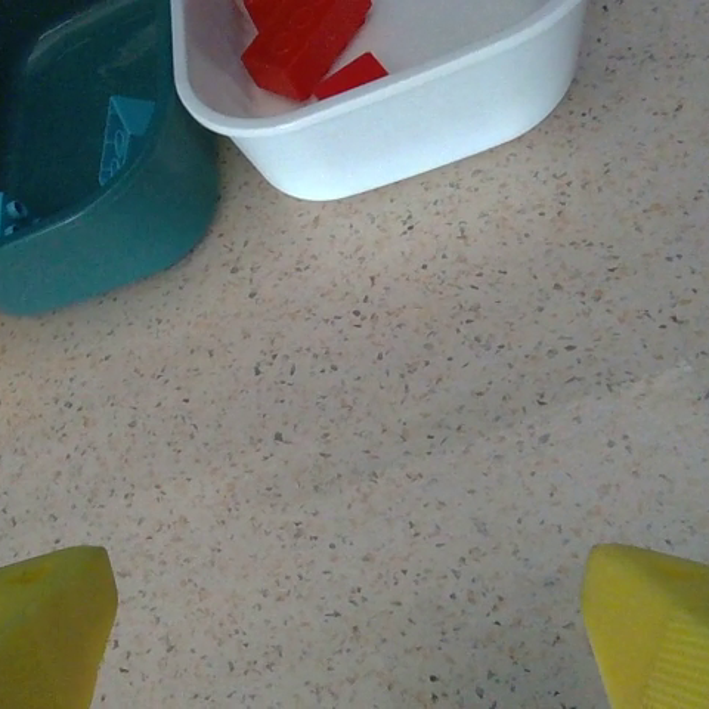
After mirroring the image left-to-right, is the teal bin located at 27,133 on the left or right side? right
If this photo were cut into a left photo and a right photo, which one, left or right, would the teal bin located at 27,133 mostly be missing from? right
